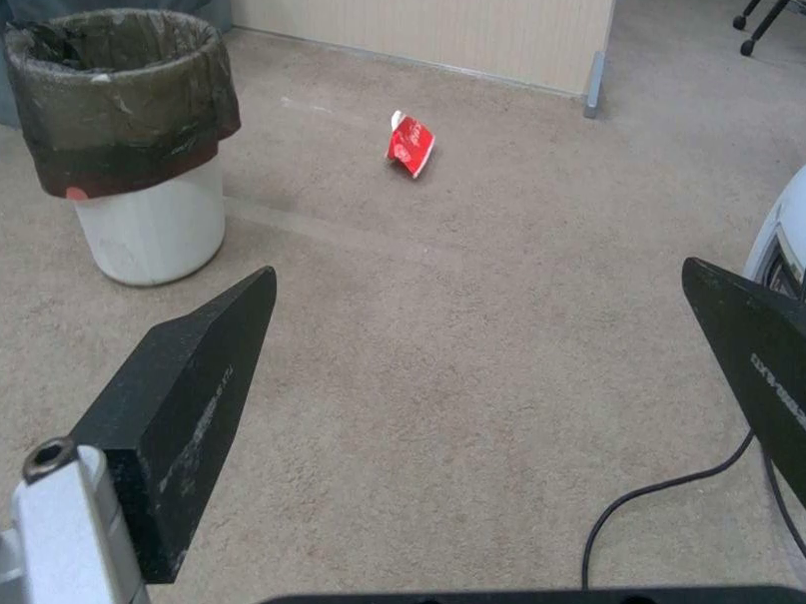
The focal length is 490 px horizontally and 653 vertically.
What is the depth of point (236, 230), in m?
0.842
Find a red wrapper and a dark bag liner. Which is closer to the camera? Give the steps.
Red wrapper: pixel (411, 140), depth ≈ 104.7 cm
Dark bag liner: pixel (125, 98), depth ≈ 60.1 cm
Comparison: 60.1 < 104.7
Closer: dark bag liner
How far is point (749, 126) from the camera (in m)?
1.309
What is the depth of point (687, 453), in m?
0.537
